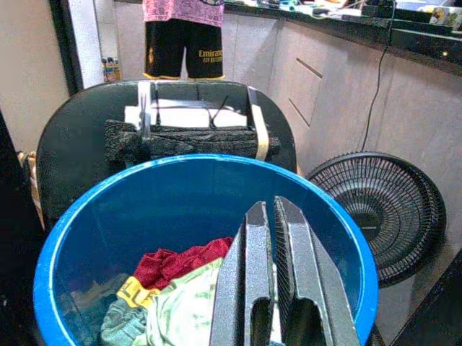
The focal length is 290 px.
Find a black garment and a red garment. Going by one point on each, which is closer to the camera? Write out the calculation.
Black garment: pixel (167, 37), depth ~ 113.5 cm
Red garment: pixel (159, 267), depth ~ 41.9 cm
Depths: 41.9 < 113.5
Closer to the camera: red garment
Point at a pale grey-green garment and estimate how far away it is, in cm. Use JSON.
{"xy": [178, 320], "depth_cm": 32.9}
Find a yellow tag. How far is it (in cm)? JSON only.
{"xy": [132, 292], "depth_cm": 39.0}
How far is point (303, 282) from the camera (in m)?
0.071
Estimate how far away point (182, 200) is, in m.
0.428
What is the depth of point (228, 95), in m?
0.497
